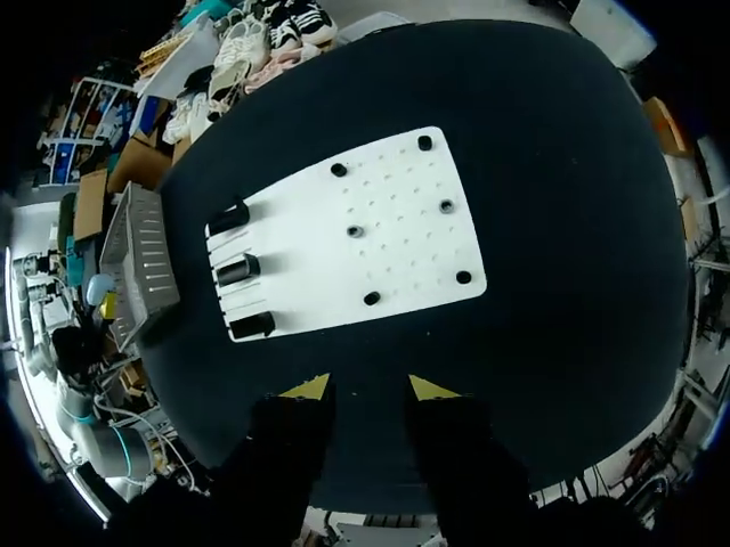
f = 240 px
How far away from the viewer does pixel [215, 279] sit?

26.3 centimetres.

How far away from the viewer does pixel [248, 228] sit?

23.8 centimetres.

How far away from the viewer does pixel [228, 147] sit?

24.4 centimetres.

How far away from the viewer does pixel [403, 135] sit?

18.5 centimetres.

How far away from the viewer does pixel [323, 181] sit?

20.9 centimetres.

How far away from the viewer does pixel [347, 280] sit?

21.8 centimetres.

